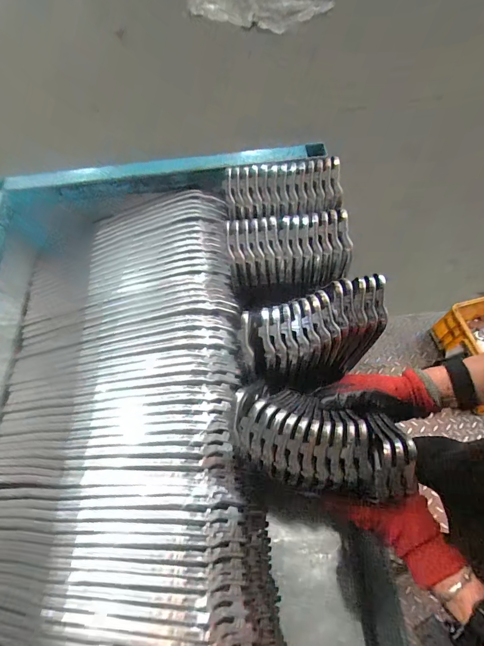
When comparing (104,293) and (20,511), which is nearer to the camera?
(20,511)

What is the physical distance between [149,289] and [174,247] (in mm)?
89

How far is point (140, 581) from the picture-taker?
416mm

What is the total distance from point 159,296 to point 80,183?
0.918 feet

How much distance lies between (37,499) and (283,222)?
0.556m

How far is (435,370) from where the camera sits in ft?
1.483

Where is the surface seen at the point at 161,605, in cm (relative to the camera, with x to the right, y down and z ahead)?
(-9.2, 32.2, 39.8)

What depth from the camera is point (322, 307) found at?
459 mm

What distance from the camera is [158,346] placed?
1.800 feet

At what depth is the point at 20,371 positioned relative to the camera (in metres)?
0.669

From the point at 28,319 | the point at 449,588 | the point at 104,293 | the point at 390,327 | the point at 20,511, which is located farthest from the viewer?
the point at 390,327

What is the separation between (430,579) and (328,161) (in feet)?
1.937

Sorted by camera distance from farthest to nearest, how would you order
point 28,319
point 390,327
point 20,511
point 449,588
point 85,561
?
point 390,327 → point 28,319 → point 20,511 → point 85,561 → point 449,588

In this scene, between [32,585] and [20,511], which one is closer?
[32,585]

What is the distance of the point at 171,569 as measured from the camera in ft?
1.347

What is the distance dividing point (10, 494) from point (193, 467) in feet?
1.072

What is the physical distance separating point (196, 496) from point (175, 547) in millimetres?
61

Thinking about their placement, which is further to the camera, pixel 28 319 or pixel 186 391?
pixel 28 319

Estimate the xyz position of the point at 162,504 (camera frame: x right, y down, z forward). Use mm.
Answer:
(-102, 231, 445)

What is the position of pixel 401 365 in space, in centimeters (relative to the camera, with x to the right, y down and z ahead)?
(55.4, 14.7, 120.7)

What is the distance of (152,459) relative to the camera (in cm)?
47.3

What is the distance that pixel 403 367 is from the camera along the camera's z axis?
1206mm

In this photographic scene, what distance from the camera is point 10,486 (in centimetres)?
55.8
